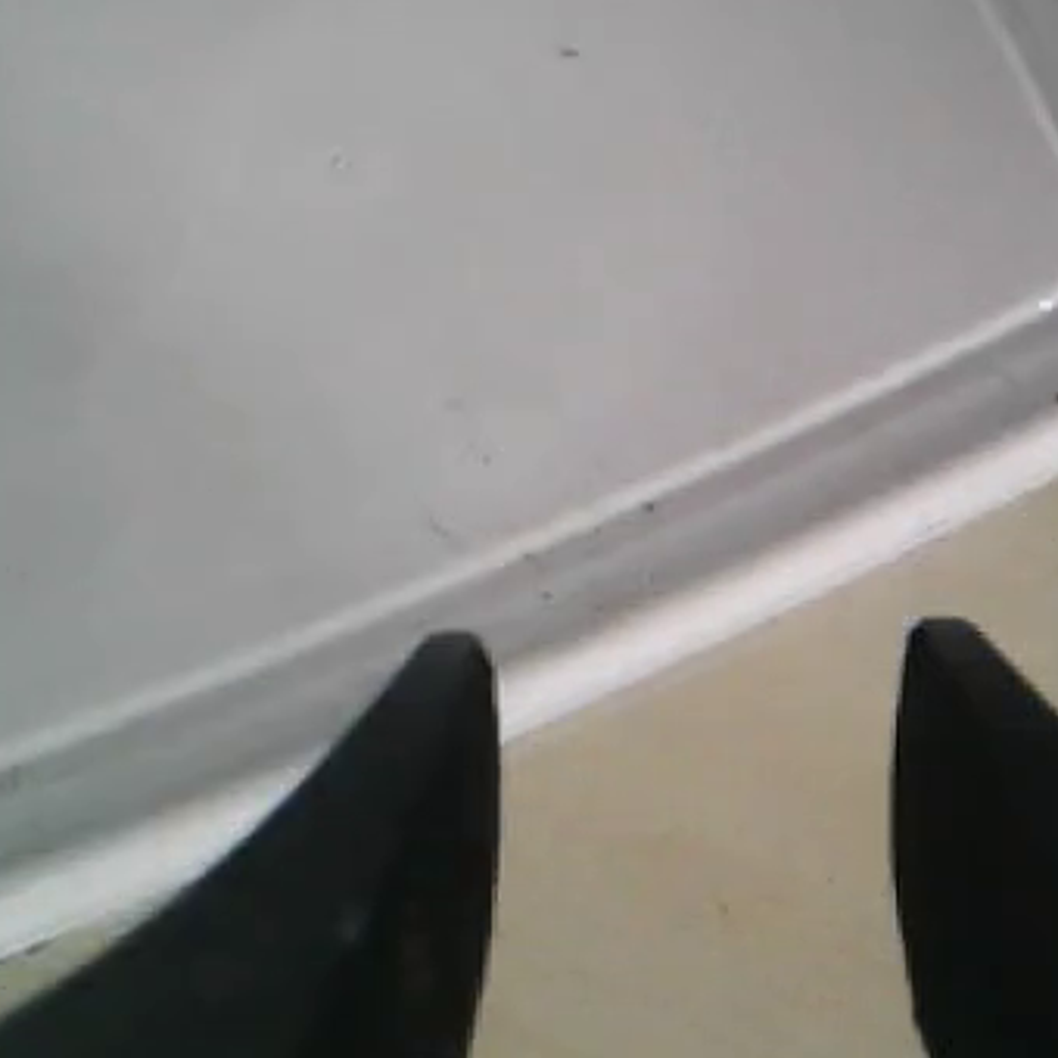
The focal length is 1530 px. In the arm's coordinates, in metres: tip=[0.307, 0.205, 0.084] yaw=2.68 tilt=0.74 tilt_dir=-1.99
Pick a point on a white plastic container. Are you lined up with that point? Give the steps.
White plastic container: pixel (521, 144)
Going straight down, the gripper lands at: (704, 820)
Error right in the picture ≈ -0.023 m
Error up in the picture ≈ 0.076 m
Picture right, in the arm's axes = (cos(yaw), sin(yaw)) = (cos(2.68), sin(2.68)) = (-0.895, 0.445)
Picture up, in the arm's axes = (-sin(yaw), cos(yaw)) = (-0.445, -0.895)
Move = error right × picture right + error up × picture up = -0.023 × (-0.895, 0.445) + 0.076 × (-0.445, -0.895) = (-0.013, -0.078) m
New position = tip + move = (0.307, 0.205) + (-0.013, -0.078) = (0.294, 0.127) m
Length of the move = √((-0.013)² + (-0.078)²) = 0.079 m
Lined up (within 0.02 m)? 0.079 ≥ 0.02, so no
